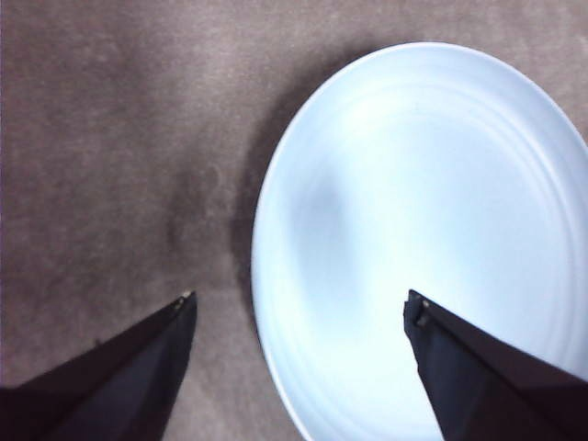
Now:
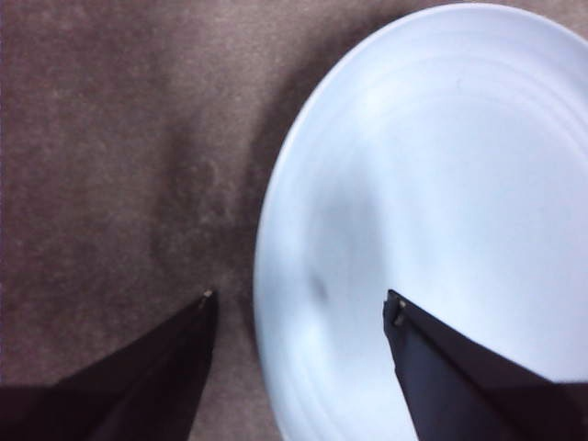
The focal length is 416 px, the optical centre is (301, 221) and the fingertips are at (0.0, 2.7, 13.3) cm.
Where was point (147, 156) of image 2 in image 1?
[165, 162]
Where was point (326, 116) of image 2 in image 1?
[308, 131]
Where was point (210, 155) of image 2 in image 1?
[215, 162]
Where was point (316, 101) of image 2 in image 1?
[300, 119]
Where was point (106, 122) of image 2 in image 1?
[133, 135]
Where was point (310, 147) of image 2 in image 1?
[296, 156]
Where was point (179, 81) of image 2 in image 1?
[191, 102]
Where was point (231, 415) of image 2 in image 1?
[232, 374]
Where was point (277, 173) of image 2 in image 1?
[269, 177]
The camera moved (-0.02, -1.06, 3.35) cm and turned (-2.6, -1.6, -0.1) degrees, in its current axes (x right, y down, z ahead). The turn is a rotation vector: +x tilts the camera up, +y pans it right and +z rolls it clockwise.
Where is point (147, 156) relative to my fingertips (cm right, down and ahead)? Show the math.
In image 1: (165, 162)
Lens distortion: small
Without the rotation = (165, 162) rotated by (2.6, 1.6, 0.1) degrees = (177, 143)
Parallax in x = 177 - 147 = 30 px
Pixels from centre = 177 - 301 = -124 px
Depth = (focal length * move right - pixels from centre * move ahead) / parallax = (416 * (-0.02) - (-124) * 3.35) / 30 = (-8.32 - (-415.4)) / 30 = 407.08 / 30 = 13.6 cm
Right of the camera = (x - centre x) * depth / focal length = (147 - 301) * 13.6 / 416 = -5.0 cm
Down from the camera = (y - centre y) * depth / focal length = (156 - 221) * 13.6 / 416 = -2.1 cm
Offset = (right, down, depth) - fingertips = (-5.0, -2.1, 13.6) - (0.0, 2.7, 13.3) = (-5.0, -4.8, 0.3) cm
If I closed now, would that point be between the fingertips? no
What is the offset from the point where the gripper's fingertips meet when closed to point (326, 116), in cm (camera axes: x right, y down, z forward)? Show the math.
In image 1: (308, 131)
Lens distortion: small
Without the rotation = (308, 131) rotated by (2.6, 1.6, 0.1) degrees = (320, 111)
Parallax in x = 320 - 326 = -6 px, too small to triangulate
Estimated depth ≈ 14.9 cm
Right of the camera = (x - centre x) * depth / focal length = (326 - 301) * 14.9 / 416 = 0.9 cm
Down from the camera = (y - centre y) * depth / focal length = (116 - 221) * 14.9 / 416 = -3.8 cm
Offset = (right, down, depth) - fingertips = (0.9, -3.8, 14.9) - (0.0, 2.7, 13.3) = (0.9, -6.5, 1.6) cm
If I closed now, would that point be between the fingertips? no
